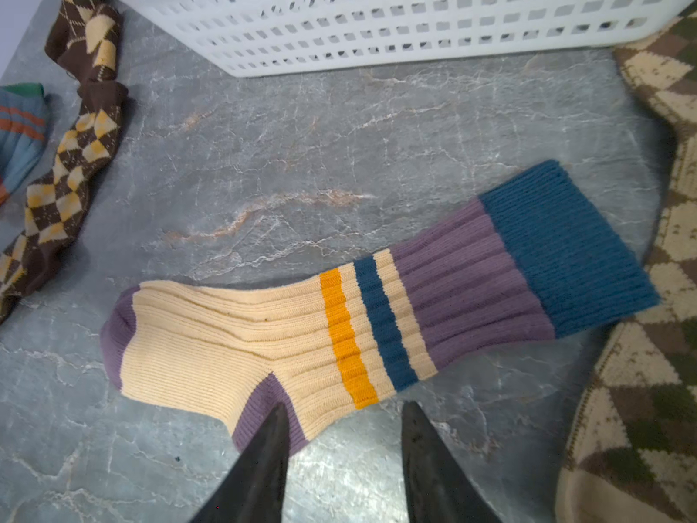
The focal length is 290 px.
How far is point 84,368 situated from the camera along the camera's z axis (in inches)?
8.81

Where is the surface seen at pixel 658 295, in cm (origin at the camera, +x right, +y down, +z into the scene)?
(13.0, 1.3, 12.6)

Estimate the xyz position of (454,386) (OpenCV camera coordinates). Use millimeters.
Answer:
(51, 57, 146)

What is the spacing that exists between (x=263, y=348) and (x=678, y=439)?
187 mm

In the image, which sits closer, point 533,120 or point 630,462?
point 630,462

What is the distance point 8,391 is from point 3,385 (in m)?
0.01

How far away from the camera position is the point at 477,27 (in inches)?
5.99

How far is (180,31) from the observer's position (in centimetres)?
18.9

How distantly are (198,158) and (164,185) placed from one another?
0.123 feet

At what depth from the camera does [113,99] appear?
0.877ft

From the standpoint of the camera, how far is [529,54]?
0.17 m

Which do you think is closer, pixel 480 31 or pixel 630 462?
pixel 630 462

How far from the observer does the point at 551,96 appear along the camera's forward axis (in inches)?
6.38

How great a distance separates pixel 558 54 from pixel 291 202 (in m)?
0.18

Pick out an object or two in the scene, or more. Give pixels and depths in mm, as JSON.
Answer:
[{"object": "grey table", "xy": [330, 159], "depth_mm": 197}]

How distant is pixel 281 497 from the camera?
8.8 cm

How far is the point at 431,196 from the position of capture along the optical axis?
0.559 feet

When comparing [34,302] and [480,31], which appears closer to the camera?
[480,31]
